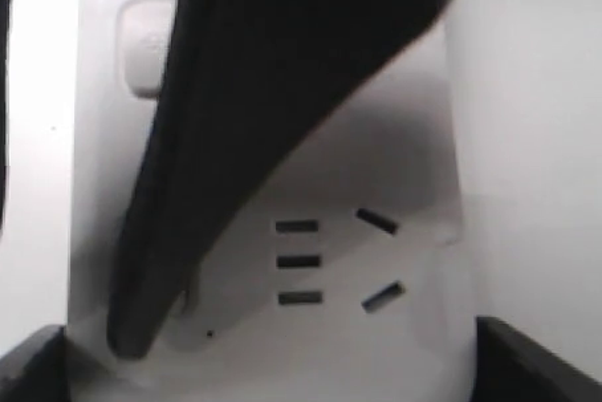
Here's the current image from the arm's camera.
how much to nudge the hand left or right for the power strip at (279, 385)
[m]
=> 0.001 m to the right
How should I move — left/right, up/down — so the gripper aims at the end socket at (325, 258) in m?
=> 0.009 m to the right, 0.026 m up
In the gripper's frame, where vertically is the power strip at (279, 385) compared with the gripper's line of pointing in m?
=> 0.008 m up
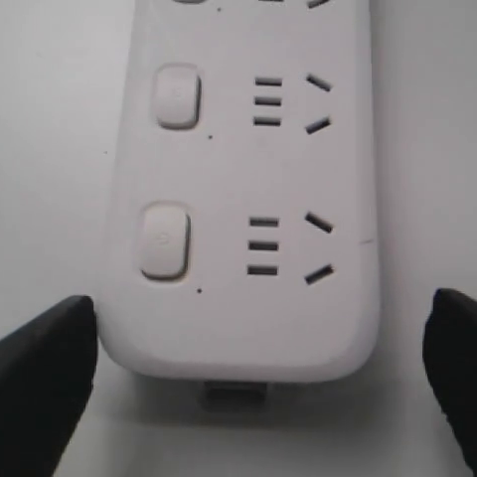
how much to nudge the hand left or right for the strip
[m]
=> 0.004 m to the left
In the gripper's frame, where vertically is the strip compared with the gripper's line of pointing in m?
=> 0.031 m up
